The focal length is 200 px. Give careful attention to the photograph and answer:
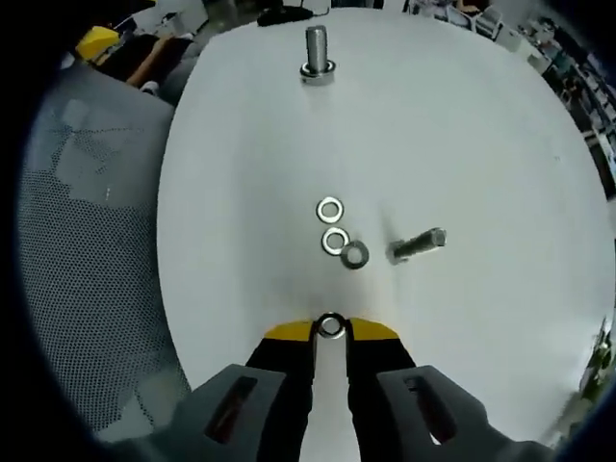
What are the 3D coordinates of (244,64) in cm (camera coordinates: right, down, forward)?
(-10.9, -22.7, 19.5)

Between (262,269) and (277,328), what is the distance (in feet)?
0.181

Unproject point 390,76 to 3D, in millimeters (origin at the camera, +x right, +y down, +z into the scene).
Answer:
(76, -176, 175)

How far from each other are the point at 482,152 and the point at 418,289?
0.516ft

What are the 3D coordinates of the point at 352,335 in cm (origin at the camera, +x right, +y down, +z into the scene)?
(1.4, 5.0, 8.7)

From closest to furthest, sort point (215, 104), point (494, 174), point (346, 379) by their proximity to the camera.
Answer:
point (346, 379) < point (494, 174) < point (215, 104)

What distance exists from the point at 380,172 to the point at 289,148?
0.076 metres

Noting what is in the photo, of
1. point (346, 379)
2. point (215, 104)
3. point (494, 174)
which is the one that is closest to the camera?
point (346, 379)

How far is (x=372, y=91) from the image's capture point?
6.63 inches

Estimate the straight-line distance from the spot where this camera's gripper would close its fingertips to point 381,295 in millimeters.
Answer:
30

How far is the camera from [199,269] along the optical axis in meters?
0.138

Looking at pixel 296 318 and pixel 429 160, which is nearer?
pixel 296 318

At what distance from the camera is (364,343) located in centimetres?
8.0

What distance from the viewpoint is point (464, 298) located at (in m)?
0.124

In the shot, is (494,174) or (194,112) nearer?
(494,174)

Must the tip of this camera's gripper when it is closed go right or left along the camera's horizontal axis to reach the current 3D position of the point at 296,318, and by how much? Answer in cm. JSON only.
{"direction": "left", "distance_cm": 3.0}

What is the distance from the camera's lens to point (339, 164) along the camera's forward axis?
0.151m

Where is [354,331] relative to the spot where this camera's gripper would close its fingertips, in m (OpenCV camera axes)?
(0.004, -0.006, -0.038)

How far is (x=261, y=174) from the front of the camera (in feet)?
0.499

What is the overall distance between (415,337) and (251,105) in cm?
25.4

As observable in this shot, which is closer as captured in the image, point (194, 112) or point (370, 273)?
point (370, 273)

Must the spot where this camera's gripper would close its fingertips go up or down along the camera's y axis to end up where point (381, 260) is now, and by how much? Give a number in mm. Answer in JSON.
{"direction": "up", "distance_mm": 35}

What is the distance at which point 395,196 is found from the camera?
0.470 ft

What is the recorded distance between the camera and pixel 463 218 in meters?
0.137

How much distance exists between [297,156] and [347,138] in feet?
0.145

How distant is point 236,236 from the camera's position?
0.142 meters
